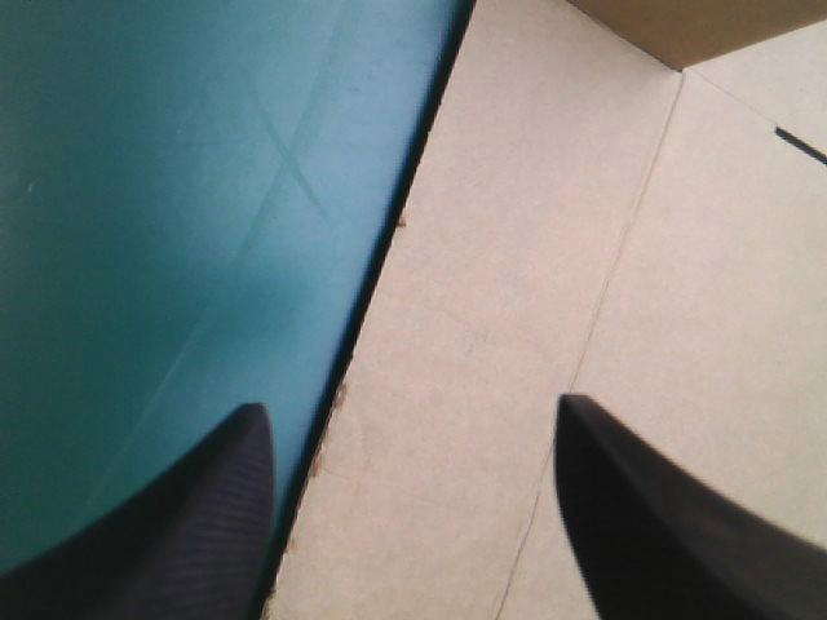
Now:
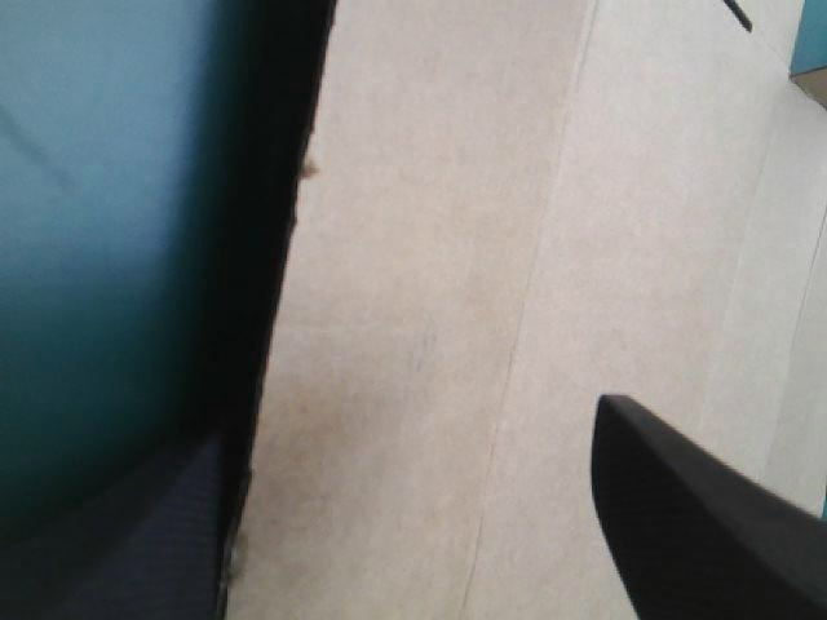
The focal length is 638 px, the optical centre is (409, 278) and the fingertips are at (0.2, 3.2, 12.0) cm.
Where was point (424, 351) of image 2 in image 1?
[475, 342]
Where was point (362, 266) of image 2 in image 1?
[431, 278]
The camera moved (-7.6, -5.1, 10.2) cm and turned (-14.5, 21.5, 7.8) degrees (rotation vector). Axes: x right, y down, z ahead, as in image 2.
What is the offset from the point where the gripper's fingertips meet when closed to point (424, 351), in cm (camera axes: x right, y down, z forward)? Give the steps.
In image 1: (475, 342)
Lens distortion: small
Corrected for the turn = (475, 342) rotated by (14.5, -21.5, -7.8) degrees = (227, 185)
Parallax in x = 227 - 424 = -197 px
Pixels from centre = 227 - 409 = -182 px
Depth = (focal length * move right - pixels from centre * move ahead) / parallax = (638 * (-7.6) - (-182) * 10.2) / (-197) = (-4848.8 - (-1856.4)) / (-197) = -2992.4 / (-197) = 15.2 cm
Right of the camera = (x - centre x) * depth / focal length = (424 - 409) * 15.2 / 638 = 0.4 cm
Down from the camera = (y - centre y) * depth / focal length = (351 - 278) * 15.2 / 638 = 1.7 cm
From the fingertips = (right, down, depth) - fingertips = (0.4, 1.7, 15.2) - (0.2, 3.2, 12.0) = (0.2, -1.5, 3.2) cm
Would the fingertips close on that exact spot? no
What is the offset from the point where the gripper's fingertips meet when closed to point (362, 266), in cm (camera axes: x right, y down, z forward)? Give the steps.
In image 1: (431, 278)
Lens distortion: small
Corrected for the turn = (431, 278) rotated by (14.5, -21.5, -7.8) degrees = (166, 121)
Parallax in x = 166 - 362 = -196 px
Pixels from centre = 166 - 409 = -243 px
Depth = (focal length * move right - pixels from centre * move ahead) / parallax = (638 * (-7.6) - (-243) * 10.2) / (-196) = (-4848.8 - (-2478.6)) / (-196) = -2370.2 / (-196) = 12.1 cm
Right of the camera = (x - centre x) * depth / focal length = (362 - 409) * 12.1 / 638 = -0.9 cm
Down from the camera = (y - centre y) * depth / focal length = (266 - 278) * 12.1 / 638 = -0.2 cm
From the fingertips = (right, down, depth) - fingertips = (-0.9, -0.2, 12.1) - (0.2, 3.2, 12.0) = (-1.1, -3.4, 0.1) cm
Would the fingertips close on that exact spot? no
